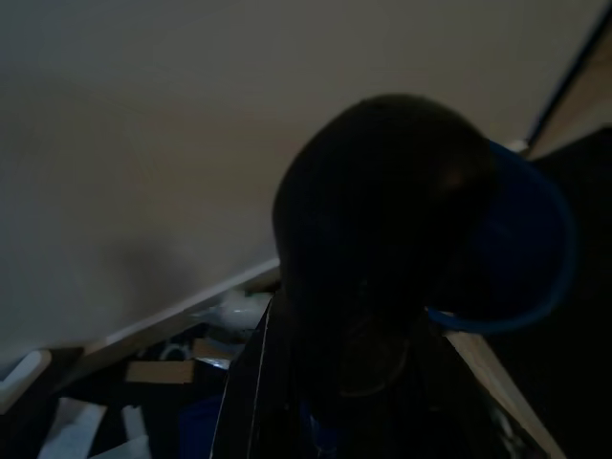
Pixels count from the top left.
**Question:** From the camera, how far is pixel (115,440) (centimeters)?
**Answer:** 67.7 cm

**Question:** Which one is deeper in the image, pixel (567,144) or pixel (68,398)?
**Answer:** pixel (567,144)

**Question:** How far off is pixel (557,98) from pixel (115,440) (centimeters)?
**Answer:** 100.1 cm

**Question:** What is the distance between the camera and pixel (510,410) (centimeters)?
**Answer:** 62.1 cm

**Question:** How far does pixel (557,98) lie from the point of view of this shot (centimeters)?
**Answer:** 70.7 cm

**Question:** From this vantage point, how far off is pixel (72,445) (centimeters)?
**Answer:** 67.3 cm

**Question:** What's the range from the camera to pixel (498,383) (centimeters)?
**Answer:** 64.1 cm

